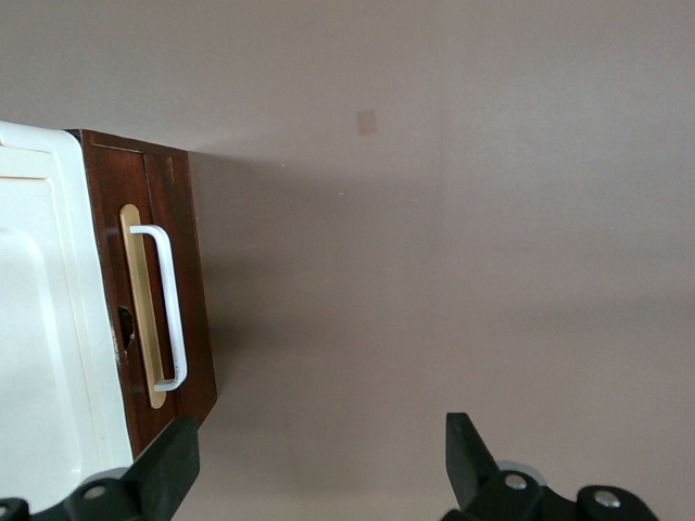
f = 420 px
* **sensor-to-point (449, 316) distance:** 569 millimeters
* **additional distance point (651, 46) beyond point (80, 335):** 170 millimeters
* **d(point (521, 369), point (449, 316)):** 129 millimeters
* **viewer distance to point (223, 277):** 568 millimeters
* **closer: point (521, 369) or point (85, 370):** point (85, 370)
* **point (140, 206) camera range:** 422 millimeters
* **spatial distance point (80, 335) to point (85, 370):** 28 millimeters
